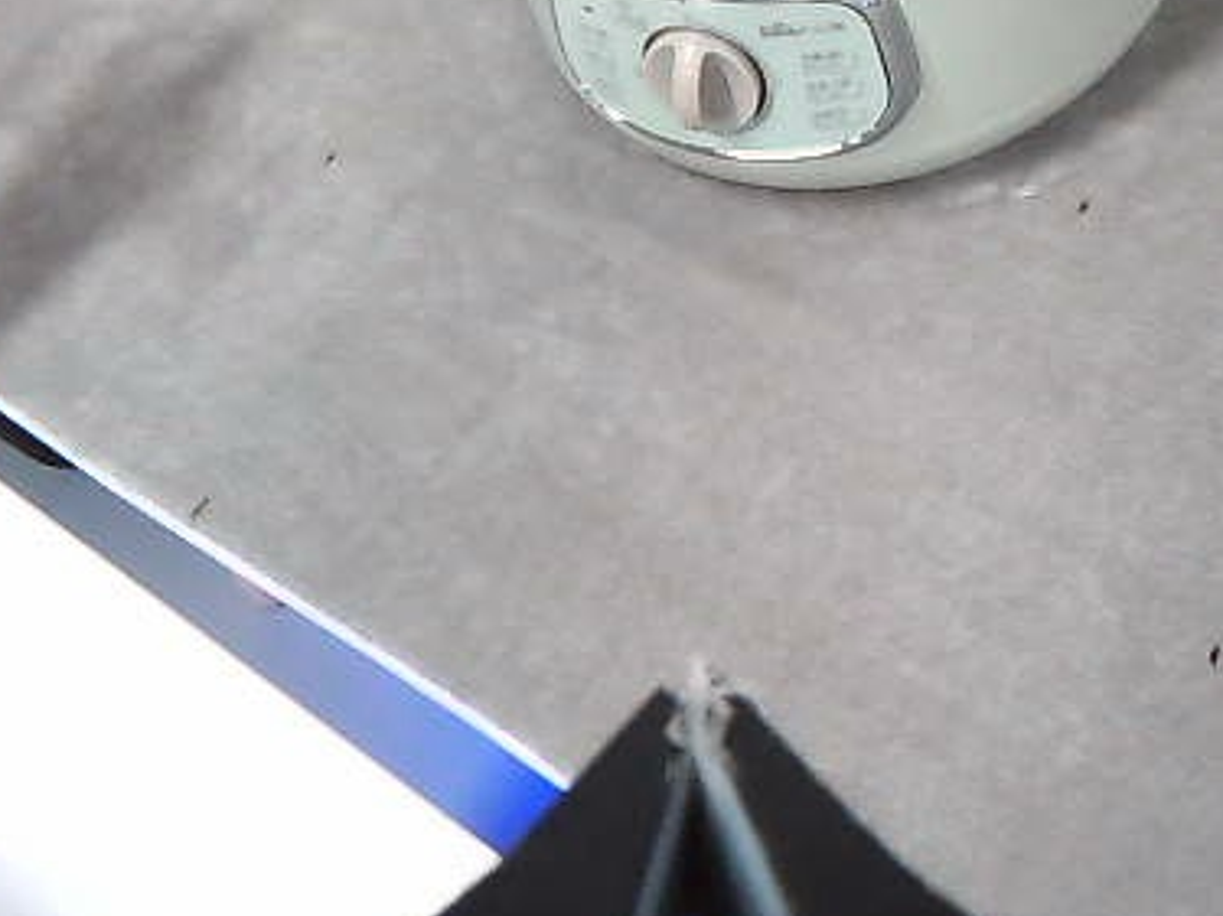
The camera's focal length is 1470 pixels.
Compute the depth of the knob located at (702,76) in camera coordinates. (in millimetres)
It's about 441 millimetres away.

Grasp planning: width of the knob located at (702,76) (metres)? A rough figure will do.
Around 0.04 metres across.

